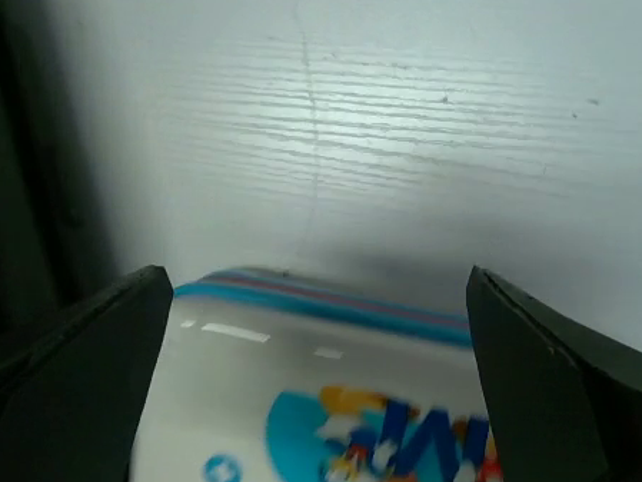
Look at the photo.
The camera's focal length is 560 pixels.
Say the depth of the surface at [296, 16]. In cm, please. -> 26.3 centimetres.
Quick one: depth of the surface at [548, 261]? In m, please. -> 0.254 metres.
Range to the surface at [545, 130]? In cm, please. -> 24.6 centimetres.
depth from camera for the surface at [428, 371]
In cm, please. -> 19.4 centimetres.
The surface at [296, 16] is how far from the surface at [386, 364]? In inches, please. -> 6.6 inches.
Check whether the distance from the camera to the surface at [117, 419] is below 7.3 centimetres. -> No.
